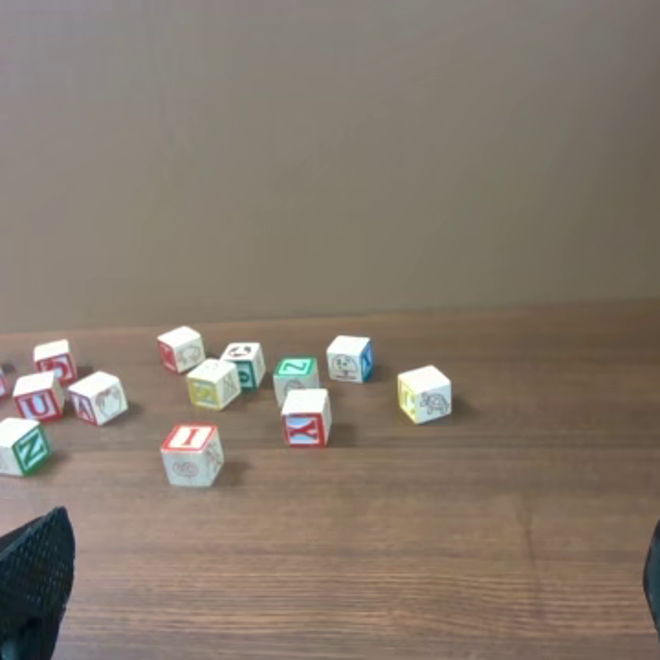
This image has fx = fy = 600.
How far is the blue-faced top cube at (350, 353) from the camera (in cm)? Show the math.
Physical size ≈ 3.9 cm
Endpoints: (350, 336), (350, 382)
Apparent size = 382 − 336 = 46 px
Distance from the camera = focal length × physical size / apparent size = 600 × 3.9 / 46 = 50.9 cm
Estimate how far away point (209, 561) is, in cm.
34.1
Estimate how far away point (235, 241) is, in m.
0.618
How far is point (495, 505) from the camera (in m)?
0.362
